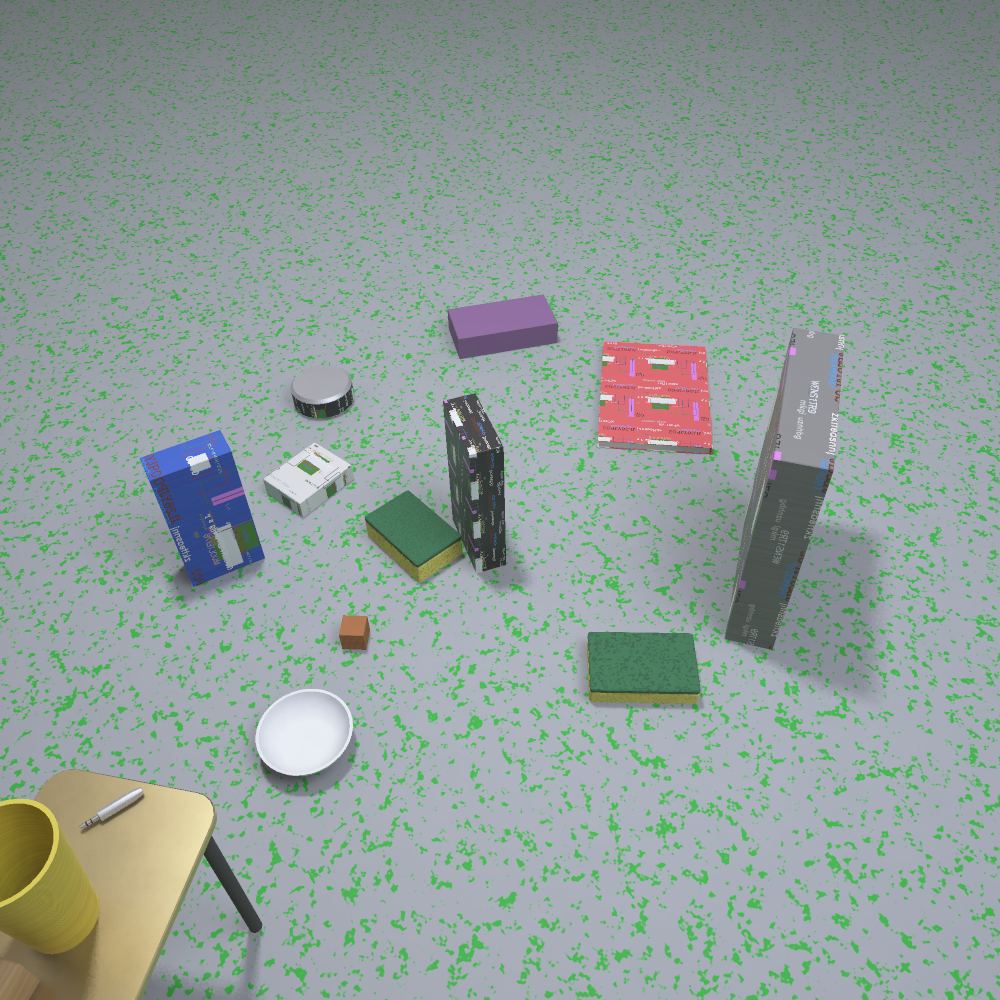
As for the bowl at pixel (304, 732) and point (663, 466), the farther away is point (663, 466).
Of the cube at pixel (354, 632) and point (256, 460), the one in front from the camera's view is the cube at pixel (354, 632).
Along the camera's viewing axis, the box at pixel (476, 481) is 97.0 cm out.
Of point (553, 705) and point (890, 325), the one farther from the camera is point (890, 325).
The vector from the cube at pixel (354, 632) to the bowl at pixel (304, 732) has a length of 11.7 cm.
